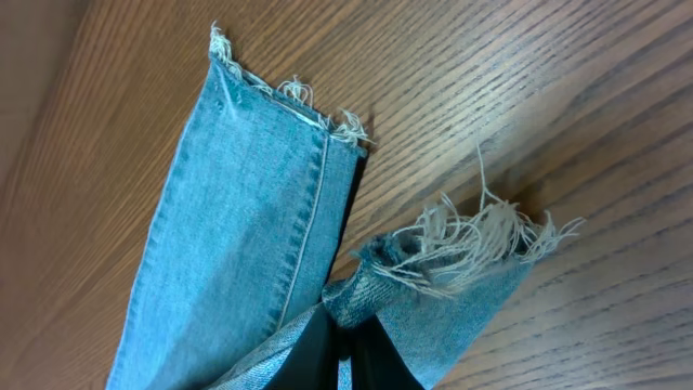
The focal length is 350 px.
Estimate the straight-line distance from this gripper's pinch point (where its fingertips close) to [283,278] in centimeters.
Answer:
13.8

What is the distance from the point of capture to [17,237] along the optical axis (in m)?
0.422

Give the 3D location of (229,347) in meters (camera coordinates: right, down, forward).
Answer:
(-0.087, 0.117, 0.267)

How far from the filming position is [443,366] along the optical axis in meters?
0.184

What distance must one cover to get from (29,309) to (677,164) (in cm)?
63.2

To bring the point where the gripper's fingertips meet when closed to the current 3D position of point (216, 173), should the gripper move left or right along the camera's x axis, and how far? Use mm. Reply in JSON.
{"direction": "left", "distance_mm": 86}

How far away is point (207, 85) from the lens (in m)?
0.228

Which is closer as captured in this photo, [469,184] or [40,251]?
[469,184]

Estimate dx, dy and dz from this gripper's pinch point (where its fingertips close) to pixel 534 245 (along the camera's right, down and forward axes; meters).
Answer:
(0.084, -0.012, 0.058)

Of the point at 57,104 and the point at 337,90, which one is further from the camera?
the point at 57,104

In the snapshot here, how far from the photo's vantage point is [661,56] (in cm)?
12.6

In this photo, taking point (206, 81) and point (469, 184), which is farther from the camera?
point (206, 81)

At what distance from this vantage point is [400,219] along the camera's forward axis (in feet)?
0.609

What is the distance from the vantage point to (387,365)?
0.061 meters

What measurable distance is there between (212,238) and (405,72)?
0.174m

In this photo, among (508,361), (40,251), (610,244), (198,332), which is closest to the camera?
(610,244)

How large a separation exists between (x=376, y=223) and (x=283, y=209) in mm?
59

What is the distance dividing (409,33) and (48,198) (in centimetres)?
40.6

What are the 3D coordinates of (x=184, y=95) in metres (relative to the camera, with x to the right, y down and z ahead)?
(-0.110, -0.068, 0.243)

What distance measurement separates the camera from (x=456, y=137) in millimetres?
165

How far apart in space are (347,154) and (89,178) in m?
0.270

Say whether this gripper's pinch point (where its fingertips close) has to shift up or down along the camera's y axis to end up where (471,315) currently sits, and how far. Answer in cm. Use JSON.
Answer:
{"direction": "down", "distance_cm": 2.4}

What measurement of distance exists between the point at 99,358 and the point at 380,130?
0.409 m

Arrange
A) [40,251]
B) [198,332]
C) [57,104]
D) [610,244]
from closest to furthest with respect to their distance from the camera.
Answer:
[610,244] → [198,332] → [57,104] → [40,251]

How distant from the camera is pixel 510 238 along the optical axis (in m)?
0.155

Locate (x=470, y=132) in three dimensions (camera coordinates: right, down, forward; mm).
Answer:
(58, -28, 161)

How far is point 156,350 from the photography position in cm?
31.5
